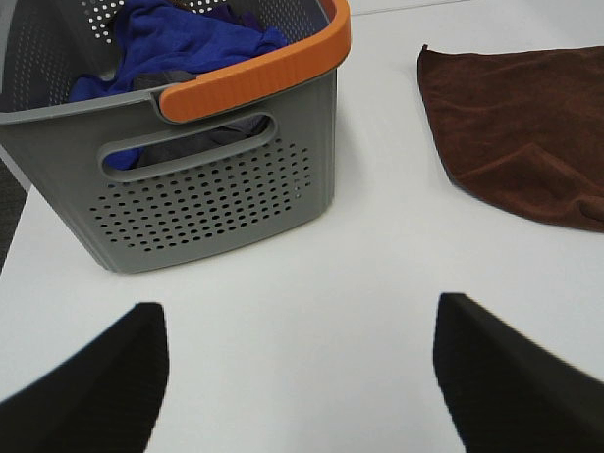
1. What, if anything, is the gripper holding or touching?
The gripper does not appear to be holding or touching anything.
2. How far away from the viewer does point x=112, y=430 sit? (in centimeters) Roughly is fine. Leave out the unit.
9
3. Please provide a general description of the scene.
A grey perforated basket with an orange section on its rim stands at the upper left, holding blue and dark fabric. A piece of brown cloth lies flat at the upper right. Two dark, blurry shapes, apparently the fingers of a gripper, extend into view from the bottom corners.
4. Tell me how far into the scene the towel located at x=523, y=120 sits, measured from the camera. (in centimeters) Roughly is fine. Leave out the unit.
52
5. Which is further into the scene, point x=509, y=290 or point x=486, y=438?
point x=509, y=290
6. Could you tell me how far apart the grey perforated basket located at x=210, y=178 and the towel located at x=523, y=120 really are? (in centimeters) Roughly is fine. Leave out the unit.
36
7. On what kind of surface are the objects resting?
The objects are resting on a plain, white, flat surface that resembles a tabletop.
